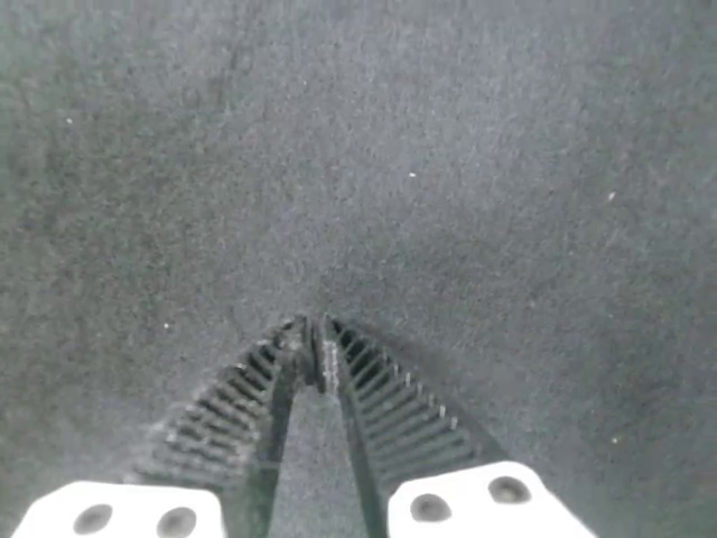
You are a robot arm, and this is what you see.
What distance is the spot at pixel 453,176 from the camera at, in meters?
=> 0.122 m
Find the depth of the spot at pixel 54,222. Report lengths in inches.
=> 4.8 in
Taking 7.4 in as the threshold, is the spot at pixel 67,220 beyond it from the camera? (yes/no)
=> no
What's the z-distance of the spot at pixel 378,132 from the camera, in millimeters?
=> 120 mm
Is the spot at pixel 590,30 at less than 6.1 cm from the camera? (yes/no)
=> no
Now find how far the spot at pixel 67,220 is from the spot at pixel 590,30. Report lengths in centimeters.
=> 12.9 cm
